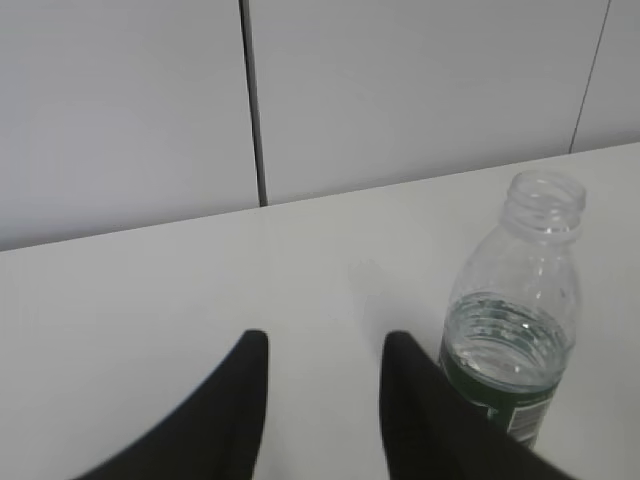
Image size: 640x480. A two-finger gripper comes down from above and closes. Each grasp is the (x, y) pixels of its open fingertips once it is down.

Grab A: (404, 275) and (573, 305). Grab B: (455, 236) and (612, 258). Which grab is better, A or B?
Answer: B

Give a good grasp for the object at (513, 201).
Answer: [[475, 238], [587, 263]]

